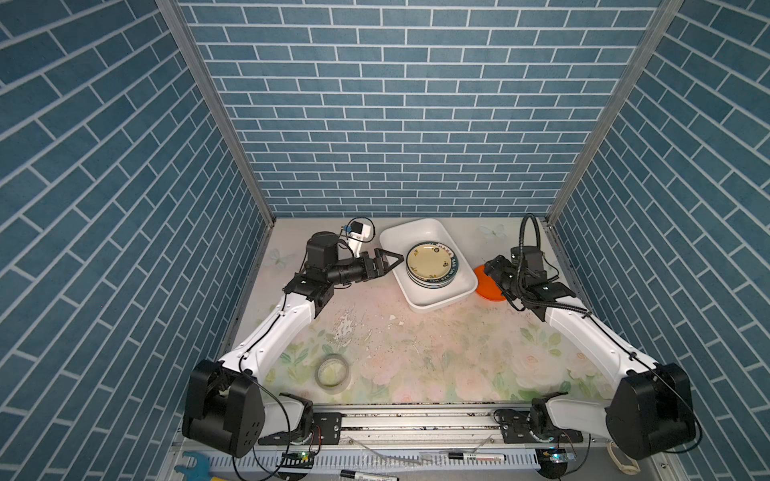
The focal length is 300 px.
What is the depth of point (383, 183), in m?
1.15
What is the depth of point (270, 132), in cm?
98.4
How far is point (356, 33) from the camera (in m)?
0.78
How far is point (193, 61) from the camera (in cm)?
80.4
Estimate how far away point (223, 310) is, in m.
0.97
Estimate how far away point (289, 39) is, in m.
0.79
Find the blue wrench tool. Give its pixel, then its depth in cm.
(201, 471), 68.7 cm
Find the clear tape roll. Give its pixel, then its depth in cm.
(333, 372), 84.7 cm
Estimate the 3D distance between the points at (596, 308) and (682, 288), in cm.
33.4
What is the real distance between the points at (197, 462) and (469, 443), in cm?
65.3
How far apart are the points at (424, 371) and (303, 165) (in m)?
0.82
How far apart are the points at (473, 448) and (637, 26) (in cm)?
115.9
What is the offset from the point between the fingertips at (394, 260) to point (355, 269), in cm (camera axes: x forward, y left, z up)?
-7.6, 8.9, -1.7
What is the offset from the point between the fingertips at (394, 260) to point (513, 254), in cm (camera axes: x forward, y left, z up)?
-9.0, -27.6, 1.9
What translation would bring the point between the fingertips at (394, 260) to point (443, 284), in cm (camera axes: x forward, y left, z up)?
23.5, -16.3, -9.3
